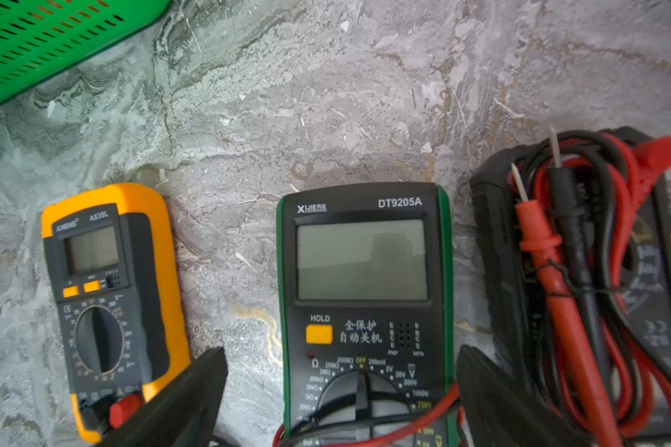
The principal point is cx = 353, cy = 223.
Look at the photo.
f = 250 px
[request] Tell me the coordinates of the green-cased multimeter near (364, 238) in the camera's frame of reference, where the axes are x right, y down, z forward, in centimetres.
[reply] (1.0, 0.8, 12.5)
